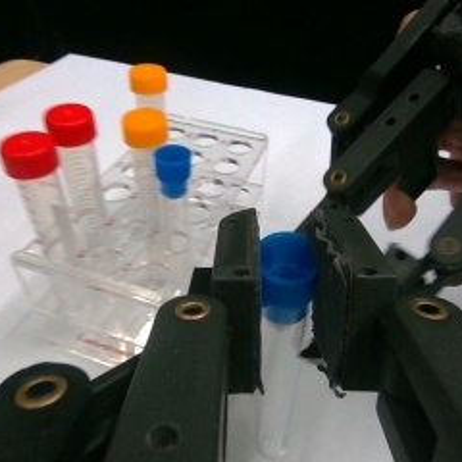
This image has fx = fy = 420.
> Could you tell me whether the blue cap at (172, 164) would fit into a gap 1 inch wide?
yes
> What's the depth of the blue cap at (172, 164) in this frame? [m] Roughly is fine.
0.18 meters
